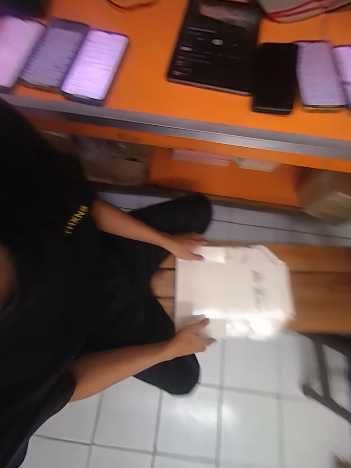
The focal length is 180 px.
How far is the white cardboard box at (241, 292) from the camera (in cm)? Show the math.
Opposite edges: (174, 292), (292, 292)
Real size across the view ≈ 39.7 cm
Size in the image = 292 - 174 = 118 px
Depth = focal length × real size / size in the image = 180 × 39.7 / 118 = 60.6 cm
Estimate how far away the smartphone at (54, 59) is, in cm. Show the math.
Opposite edges: (71, 20), (37, 88)
Real size across the view ≈ 14.3 cm
Size in the image = √((71 - 37)² + (88 - 20)²) = 76 px
Depth = focal length × real size / size in the image = 180 × 14.3 / 76 = 33.9 cm
